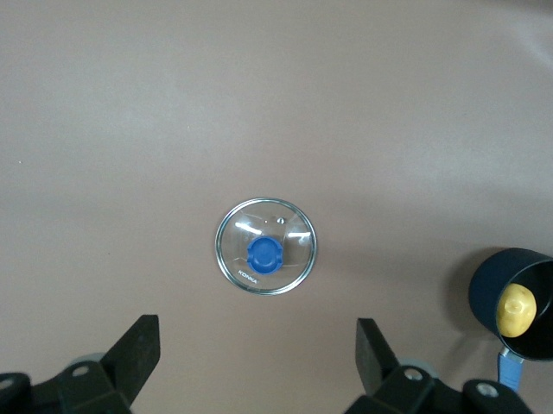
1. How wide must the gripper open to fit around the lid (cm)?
about 17.1 cm
